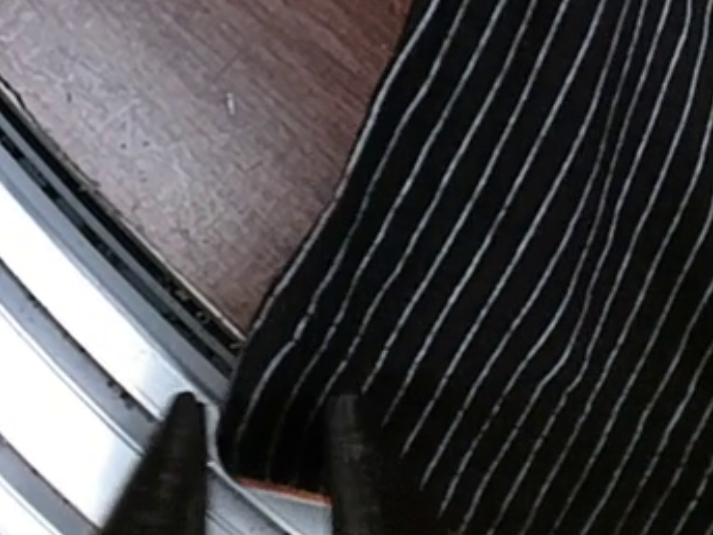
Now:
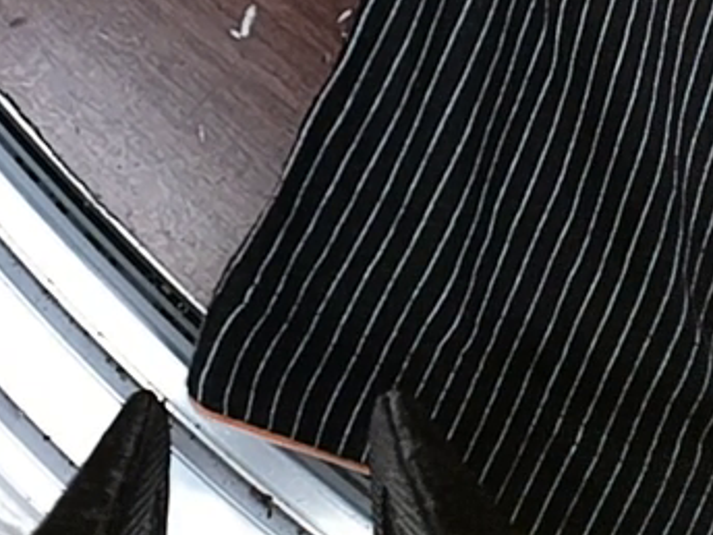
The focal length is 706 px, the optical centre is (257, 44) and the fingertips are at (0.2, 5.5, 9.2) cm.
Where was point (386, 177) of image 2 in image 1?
[482, 168]
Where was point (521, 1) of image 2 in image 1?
out of view
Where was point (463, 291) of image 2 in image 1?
[575, 316]
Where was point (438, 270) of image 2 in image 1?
[547, 291]
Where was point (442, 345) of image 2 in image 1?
[544, 384]
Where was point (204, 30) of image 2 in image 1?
out of view
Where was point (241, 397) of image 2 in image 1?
[287, 457]
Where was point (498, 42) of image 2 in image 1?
out of view
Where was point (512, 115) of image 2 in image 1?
[641, 84]
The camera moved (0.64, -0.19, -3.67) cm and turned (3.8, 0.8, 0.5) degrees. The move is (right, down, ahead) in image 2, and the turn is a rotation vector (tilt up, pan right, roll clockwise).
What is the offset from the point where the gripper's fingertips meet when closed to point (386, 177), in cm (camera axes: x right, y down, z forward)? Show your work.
In image 1: (482, 168)
Lens distortion: small
With the camera's turn undone = (482, 168) rotated by (-3.8, -0.8, -0.5) degrees = (476, 214)
Disparity in x = 476 - 386 = 90 px
Pixels from centre = 476 - 257 = 219 px
Depth = (focal length * move right - pixels from centre * move ahead) / disparity = (706 * 0.64 - 219 * (-3.67)) / 90 = (451.84 - (-803.73)) / 90 = 1255.57 / 90 = 14.0 cm
Right of the camera = (x - centre x) * depth / focal length = (386 - 257) * 14.0 / 706 = 2.6 cm
Down from the camera = (y - centre y) * depth / focal length = (177 - 44) * 14.0 / 706 = 2.6 cm
From the fingertips = (right, down, depth) - fingertips = (2.6, 2.6, 14.0) - (0.2, 5.5, 9.2) = (2.4, -2.9, 4.8) cm
Is that point where the fingertips would close? no
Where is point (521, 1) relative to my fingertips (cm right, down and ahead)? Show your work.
In image 1: out of view, so can't triangulate
Depth ~ 14.3 cm
Right of the camera ~ 5.6 cm
Down from the camera ~ -0.9 cm
From the fingertips = (right, down, depth) - fingertips = (5.6, -0.9, 14.3) - (0.2, 5.5, 9.2) = (5.4, -6.4, 5.1) cm
Is that point where the fingertips would close? no
